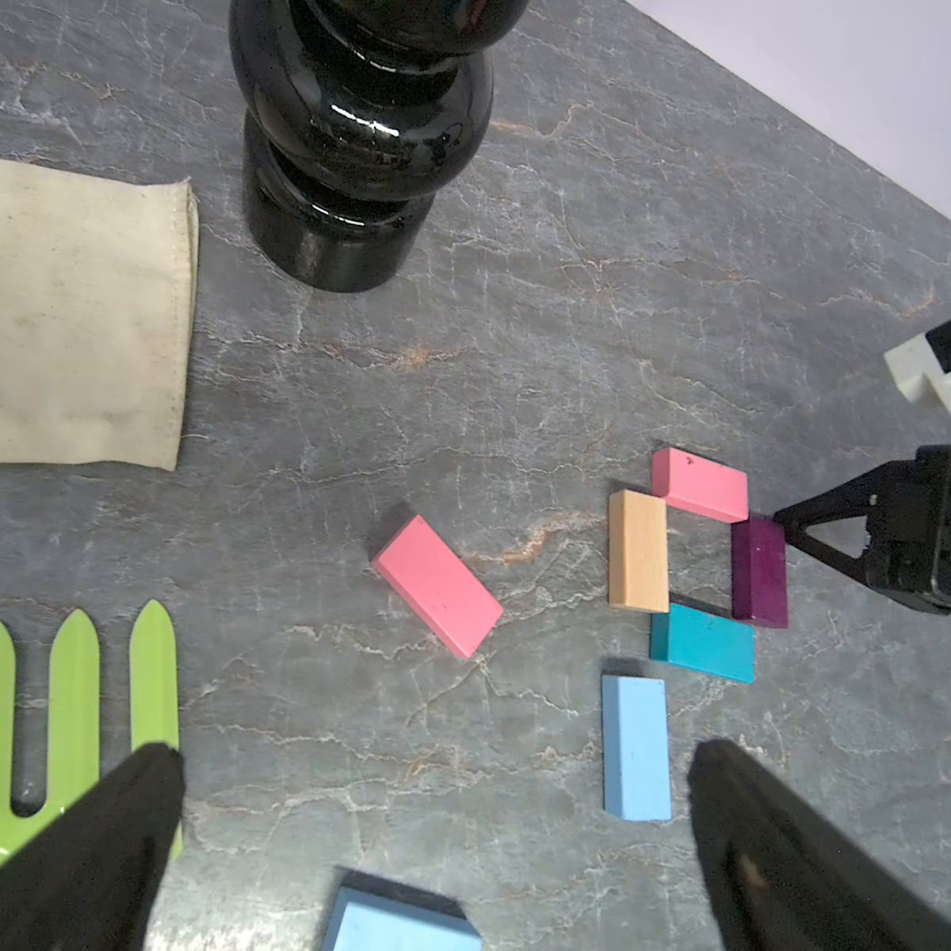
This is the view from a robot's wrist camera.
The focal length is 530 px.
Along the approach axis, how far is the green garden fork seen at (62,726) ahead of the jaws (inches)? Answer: Roughly 2.8 inches.
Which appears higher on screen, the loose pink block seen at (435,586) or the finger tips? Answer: The loose pink block seen at (435,586).
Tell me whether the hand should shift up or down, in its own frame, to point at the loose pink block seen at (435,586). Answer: Down.
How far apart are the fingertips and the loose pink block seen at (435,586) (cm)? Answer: Roughly 14.9 centimetres.
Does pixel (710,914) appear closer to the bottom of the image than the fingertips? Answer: Yes.
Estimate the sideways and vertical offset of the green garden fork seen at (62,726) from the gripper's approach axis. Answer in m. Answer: 0.132 metres to the left, 0.078 metres down.
